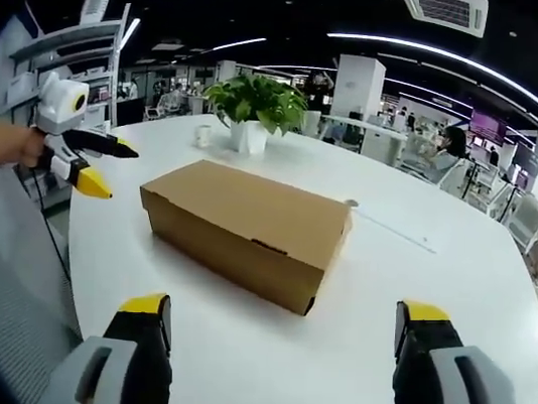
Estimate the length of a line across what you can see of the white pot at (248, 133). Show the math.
Real span ≈ 13.8 cm
Edge pixels: (231, 138), (267, 138)
Apparent span = 267 - 231 = 36 px
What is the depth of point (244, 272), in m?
0.24
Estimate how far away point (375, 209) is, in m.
0.52
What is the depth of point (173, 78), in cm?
509.1
